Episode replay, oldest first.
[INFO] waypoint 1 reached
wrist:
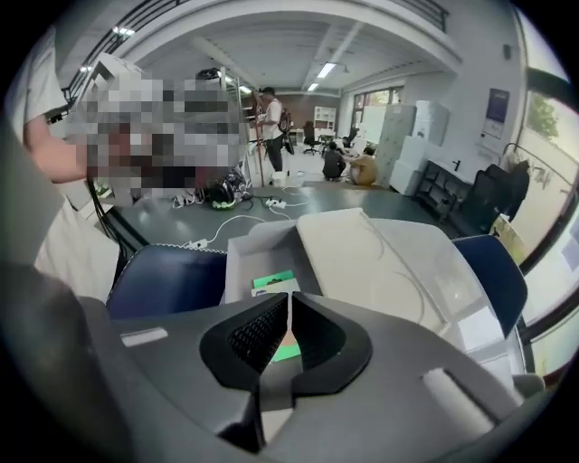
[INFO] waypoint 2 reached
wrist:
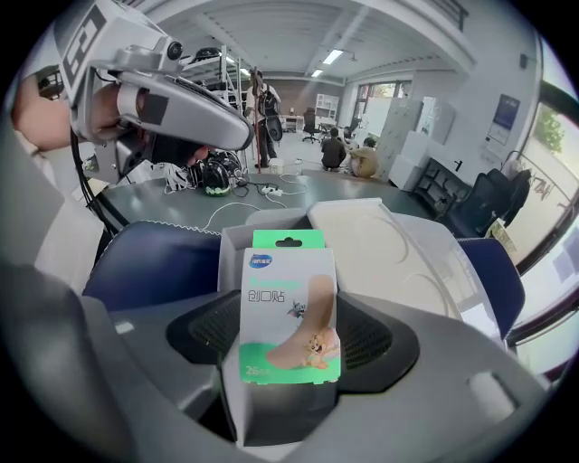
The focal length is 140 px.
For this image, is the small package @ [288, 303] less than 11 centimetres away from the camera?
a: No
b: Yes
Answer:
b: Yes
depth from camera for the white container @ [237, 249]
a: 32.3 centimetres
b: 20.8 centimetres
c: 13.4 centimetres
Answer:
b: 20.8 centimetres
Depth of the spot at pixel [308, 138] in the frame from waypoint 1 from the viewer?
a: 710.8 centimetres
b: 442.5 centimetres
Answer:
b: 442.5 centimetres
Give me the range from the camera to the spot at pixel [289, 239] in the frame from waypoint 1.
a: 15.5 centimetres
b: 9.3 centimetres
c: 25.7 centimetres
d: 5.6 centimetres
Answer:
c: 25.7 centimetres
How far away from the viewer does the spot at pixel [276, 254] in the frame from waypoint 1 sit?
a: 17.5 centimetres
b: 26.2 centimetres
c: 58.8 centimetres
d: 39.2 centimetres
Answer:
b: 26.2 centimetres
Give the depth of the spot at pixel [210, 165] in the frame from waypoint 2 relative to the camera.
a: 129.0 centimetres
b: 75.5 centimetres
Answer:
a: 129.0 centimetres
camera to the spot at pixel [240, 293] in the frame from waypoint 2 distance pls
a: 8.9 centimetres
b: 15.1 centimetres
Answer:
a: 8.9 centimetres
